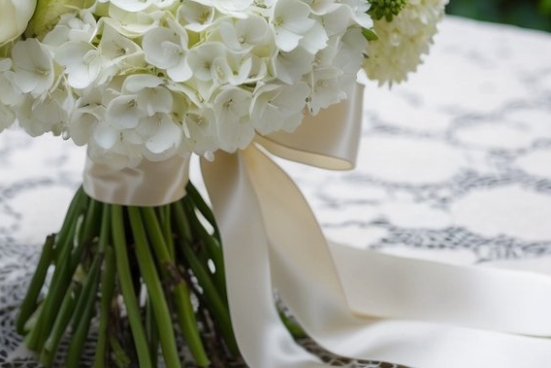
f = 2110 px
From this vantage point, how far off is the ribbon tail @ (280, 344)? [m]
About 0.943 m
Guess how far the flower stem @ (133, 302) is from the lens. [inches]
About 36.6 in
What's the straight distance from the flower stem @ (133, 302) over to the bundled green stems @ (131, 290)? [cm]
About 0.7 cm
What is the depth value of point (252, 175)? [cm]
About 97.3 cm
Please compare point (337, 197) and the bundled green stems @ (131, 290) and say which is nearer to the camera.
The bundled green stems @ (131, 290)
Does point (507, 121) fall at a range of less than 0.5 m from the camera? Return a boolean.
False
